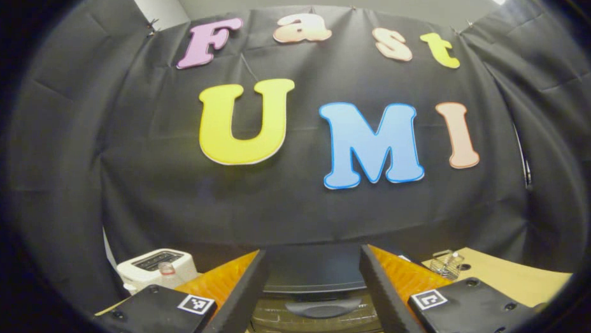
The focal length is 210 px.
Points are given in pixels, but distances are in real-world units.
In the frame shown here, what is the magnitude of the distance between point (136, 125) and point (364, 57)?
1.014 m

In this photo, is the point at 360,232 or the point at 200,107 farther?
the point at 200,107

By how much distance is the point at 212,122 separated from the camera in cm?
65.4

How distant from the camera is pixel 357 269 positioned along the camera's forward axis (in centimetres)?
33.0

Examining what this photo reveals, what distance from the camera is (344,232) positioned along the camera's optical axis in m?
0.596

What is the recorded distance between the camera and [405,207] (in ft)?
1.959

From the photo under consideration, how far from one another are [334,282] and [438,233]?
540mm

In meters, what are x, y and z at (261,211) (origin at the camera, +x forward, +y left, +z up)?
(0.614, 0.107, -0.159)

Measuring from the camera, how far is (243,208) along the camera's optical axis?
24.25 inches

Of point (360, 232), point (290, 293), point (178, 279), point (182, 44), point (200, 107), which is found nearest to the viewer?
point (290, 293)

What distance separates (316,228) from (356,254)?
0.204m

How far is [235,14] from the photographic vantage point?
2.577ft

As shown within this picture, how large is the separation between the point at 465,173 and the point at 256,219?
31.69 inches

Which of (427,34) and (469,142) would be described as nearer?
(469,142)

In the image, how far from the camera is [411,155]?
62.6cm

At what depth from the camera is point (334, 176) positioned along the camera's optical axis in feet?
2.047

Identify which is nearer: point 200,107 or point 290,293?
point 290,293

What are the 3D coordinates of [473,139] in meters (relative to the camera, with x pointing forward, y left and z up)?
(0.627, -0.772, 0.126)

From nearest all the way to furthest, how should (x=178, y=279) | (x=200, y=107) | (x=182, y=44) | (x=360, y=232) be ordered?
(x=178, y=279) < (x=360, y=232) < (x=200, y=107) < (x=182, y=44)

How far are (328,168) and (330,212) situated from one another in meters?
0.156

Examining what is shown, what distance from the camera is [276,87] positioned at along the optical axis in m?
0.672

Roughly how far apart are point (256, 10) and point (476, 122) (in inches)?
51.20

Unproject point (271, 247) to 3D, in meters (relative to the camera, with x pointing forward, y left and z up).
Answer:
(0.596, 0.078, -0.291)
